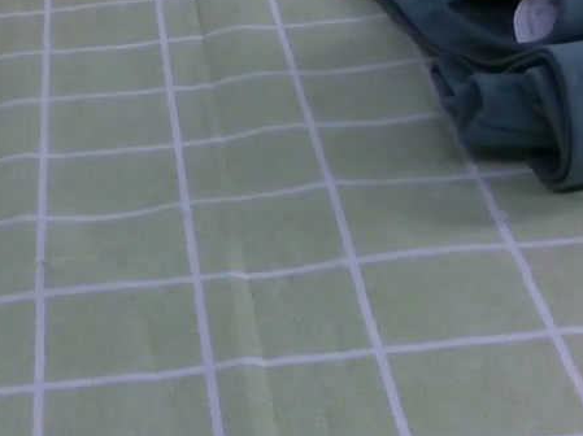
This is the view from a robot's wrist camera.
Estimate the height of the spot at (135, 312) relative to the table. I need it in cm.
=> About 0.0 centimetres
